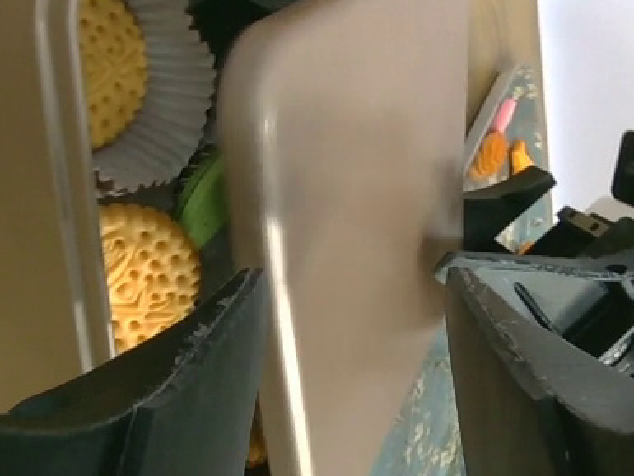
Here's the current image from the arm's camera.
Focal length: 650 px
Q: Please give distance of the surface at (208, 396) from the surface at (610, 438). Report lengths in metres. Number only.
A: 0.064
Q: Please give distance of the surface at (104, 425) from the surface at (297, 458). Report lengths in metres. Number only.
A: 0.143
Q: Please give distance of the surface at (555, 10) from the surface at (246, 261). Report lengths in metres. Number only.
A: 0.559
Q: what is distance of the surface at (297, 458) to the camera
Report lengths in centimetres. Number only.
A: 19.9
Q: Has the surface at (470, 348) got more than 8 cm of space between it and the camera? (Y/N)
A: Y.
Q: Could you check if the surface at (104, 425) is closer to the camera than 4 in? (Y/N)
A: Y.
